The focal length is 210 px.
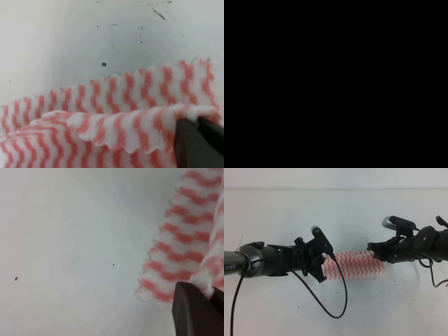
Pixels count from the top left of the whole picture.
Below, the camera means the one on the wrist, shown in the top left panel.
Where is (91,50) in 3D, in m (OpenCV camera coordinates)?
(-0.014, -0.033, 0.177)

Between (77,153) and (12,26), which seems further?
(12,26)

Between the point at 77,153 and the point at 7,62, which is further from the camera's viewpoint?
the point at 7,62

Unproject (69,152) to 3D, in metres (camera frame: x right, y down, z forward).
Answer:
(-0.028, 0.046, 0.157)

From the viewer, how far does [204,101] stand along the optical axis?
0.435 feet

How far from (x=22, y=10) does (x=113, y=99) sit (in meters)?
0.135

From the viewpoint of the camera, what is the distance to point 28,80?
0.202 metres

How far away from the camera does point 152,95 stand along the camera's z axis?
146mm

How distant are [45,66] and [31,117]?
0.047 meters

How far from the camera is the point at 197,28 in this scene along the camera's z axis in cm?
14.7

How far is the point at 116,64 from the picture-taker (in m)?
0.166

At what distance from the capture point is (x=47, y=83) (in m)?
0.191

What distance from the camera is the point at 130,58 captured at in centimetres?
16.2

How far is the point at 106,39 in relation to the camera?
0.563ft

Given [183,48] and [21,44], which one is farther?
[21,44]

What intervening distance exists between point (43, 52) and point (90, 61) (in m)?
0.051

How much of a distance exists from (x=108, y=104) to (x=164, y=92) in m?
0.041
